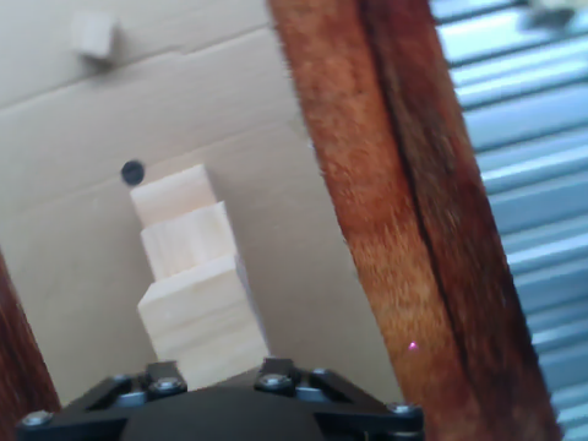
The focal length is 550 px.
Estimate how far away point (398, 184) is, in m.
0.494
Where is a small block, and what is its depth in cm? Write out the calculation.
Position in the image: (94, 26)
Edge pixels: (74, 31), (114, 38)
Span in the image = sqrt((114 - 74)^2 + (38 - 31)^2) = 41 px
Actual span ≈ 3.2 cm
Distance from the camera = focal length * actual span / span in the image = 550 * 3.2 / 41 = 42.9 cm
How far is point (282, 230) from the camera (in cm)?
49.0
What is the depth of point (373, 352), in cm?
50.2
